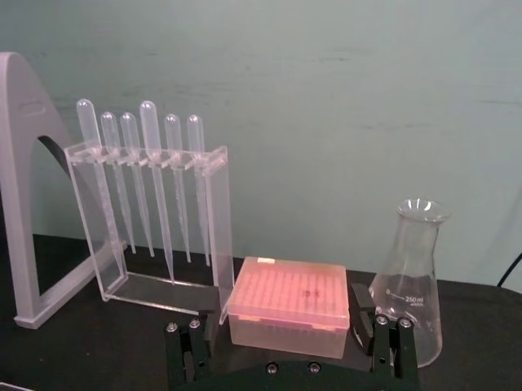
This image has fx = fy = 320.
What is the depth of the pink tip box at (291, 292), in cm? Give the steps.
Actual size ≈ 9.6 cm
Endpoints: (283, 351), (296, 260)
Size in pixels = √((296 - 283)² + (351 - 260)²) = 92 px
Distance from the camera = focal length · actual size / size in pixels = 320 · 9.6 / 92 = 33.4 cm
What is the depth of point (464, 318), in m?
0.354
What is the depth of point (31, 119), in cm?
32.1
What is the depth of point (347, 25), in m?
0.575
